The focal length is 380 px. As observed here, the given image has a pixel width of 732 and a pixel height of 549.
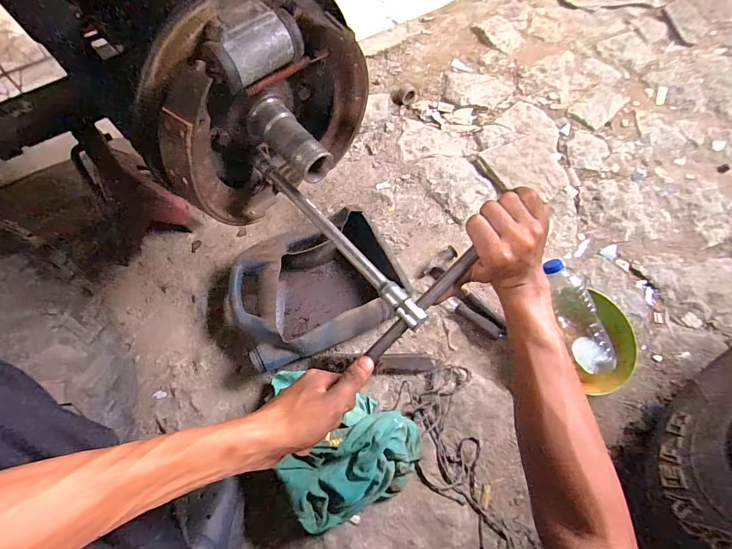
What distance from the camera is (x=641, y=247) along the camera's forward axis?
2.788 feet

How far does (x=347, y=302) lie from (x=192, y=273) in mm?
317

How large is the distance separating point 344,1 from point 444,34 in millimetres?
320

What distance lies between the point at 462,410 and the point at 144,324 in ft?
2.016

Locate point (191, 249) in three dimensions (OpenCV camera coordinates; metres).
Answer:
(-0.362, -0.051, 0.778)

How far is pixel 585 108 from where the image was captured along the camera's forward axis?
1.017 m

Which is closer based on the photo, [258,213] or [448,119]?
[258,213]

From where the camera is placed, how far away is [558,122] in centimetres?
100.5

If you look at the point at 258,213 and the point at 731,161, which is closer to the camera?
the point at 258,213

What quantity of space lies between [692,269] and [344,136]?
0.814m

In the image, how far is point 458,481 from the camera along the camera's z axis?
62.8cm

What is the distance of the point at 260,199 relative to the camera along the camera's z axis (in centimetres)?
50.7

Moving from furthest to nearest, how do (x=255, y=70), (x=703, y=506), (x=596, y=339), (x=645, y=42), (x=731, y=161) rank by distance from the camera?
(x=645, y=42) → (x=731, y=161) → (x=596, y=339) → (x=703, y=506) → (x=255, y=70)

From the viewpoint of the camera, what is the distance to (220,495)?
54.2 centimetres

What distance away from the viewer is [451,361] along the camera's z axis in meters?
0.701

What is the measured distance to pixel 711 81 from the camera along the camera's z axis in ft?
3.471

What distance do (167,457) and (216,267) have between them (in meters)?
0.538

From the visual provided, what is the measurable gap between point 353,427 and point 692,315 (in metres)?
0.732

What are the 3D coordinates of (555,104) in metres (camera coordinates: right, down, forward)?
(0.516, -0.460, 1.020)

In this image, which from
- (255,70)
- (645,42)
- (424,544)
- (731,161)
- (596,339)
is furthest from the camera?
(645,42)

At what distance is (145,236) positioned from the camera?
2.492ft

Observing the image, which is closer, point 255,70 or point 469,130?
point 255,70

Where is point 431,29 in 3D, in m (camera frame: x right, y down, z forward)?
(0.197, -0.735, 1.129)
